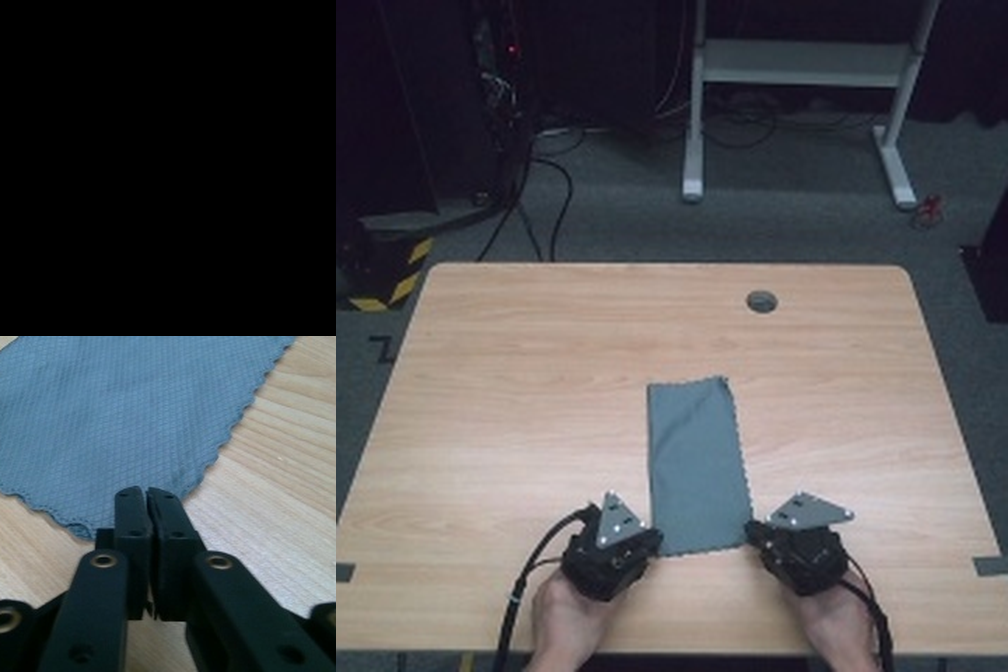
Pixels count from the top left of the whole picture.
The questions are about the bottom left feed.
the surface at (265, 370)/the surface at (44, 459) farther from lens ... The surface at (265, 370)
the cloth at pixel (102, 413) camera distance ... 5.5 inches
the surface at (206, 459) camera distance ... 5.3 inches
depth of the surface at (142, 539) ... 3.0 inches
